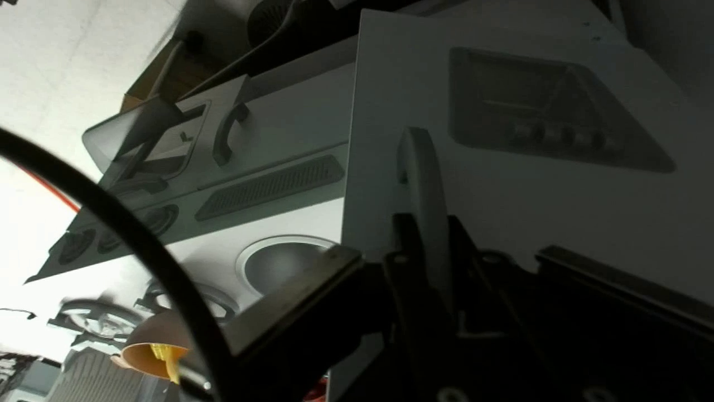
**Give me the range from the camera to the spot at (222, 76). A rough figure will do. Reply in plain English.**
Its depth is about 772mm.

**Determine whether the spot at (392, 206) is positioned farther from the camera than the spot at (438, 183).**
yes

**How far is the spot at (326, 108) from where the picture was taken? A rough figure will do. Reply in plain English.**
I'd say 530mm.

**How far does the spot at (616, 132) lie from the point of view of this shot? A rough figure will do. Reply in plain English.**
It's roughly 254mm from the lens.

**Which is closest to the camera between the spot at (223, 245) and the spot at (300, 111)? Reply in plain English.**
Looks like the spot at (223, 245).

